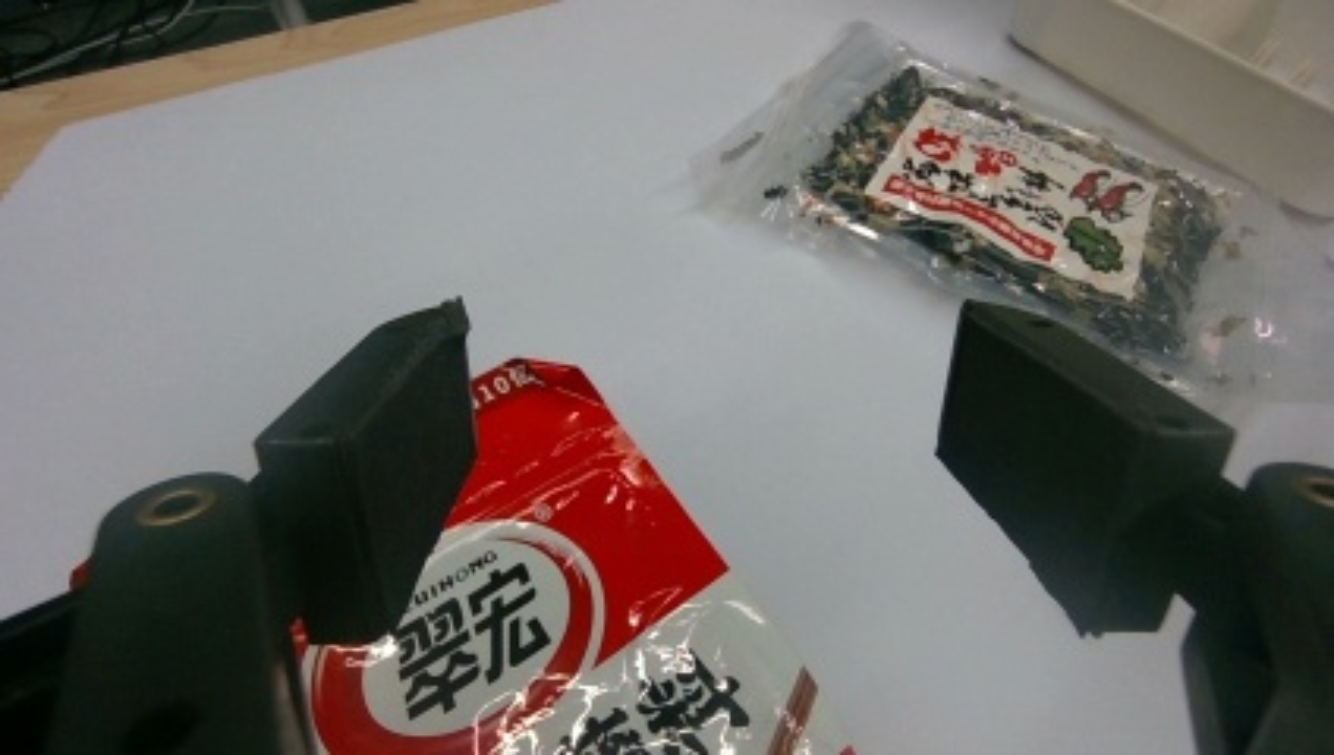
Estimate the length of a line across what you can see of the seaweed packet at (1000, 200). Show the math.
Physical size ≈ 24.5 cm
Opposite edges: (764, 106), (1258, 304)
Size in the image = √((1258 - 764)² + (304 - 106)²) = 532 px
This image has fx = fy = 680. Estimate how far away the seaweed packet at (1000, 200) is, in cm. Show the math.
Depth = focal length × physical size / size in the image = 680 × 24.5 / 532 = 31.3 cm
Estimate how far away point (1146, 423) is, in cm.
7.1
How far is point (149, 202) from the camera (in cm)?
28.8
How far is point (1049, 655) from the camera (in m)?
0.208
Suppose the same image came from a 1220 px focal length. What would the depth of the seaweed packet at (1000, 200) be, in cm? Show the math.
Depth = focal length × physical size / size in the image = 1220 × 24.5 / 532 = 56.2 cm
